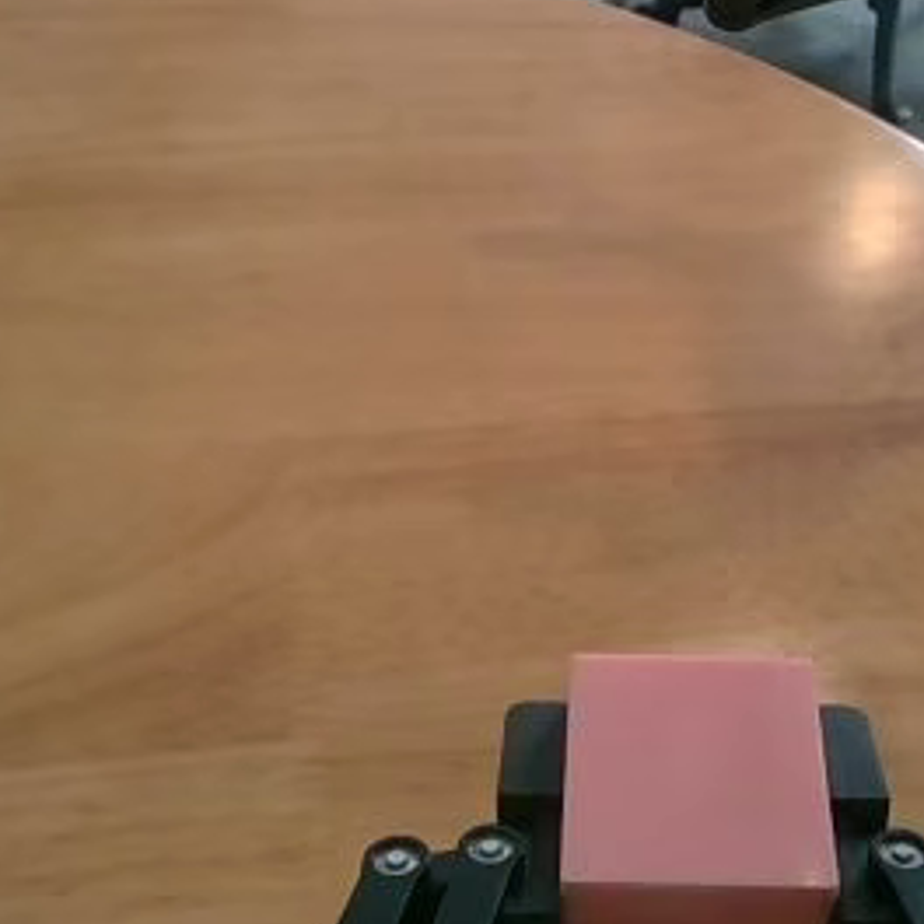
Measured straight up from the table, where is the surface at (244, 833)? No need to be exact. 0 cm
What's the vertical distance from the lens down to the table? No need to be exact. 23 cm
